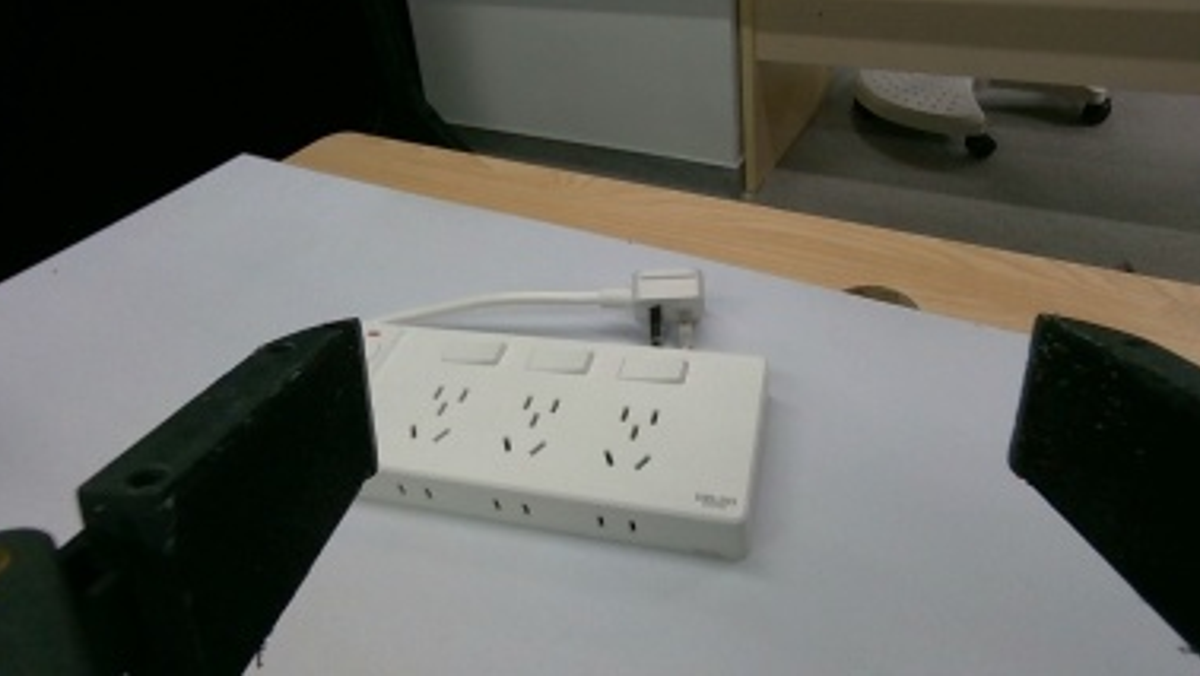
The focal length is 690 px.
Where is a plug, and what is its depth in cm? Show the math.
Pixel: (668, 287)
Edge pixels: (633, 309), (703, 309)
Size in pixels = 703 - 633 = 70 px
Actual size ~ 3.5 cm
Distance = focal length * actual size / size in pixels = 690 * 3.5 / 70 = 34.5 cm
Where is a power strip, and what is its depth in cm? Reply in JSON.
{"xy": [588, 439], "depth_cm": 27.8}
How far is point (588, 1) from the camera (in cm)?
151.6
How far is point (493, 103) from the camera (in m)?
1.809
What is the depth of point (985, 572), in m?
0.242
